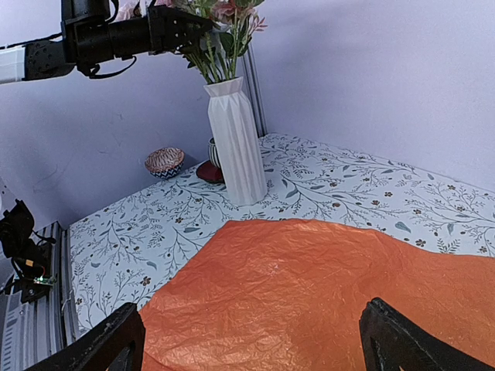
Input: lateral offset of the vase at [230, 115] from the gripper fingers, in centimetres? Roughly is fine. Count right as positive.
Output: -3
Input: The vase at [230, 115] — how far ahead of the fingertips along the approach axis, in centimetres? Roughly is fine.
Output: 38
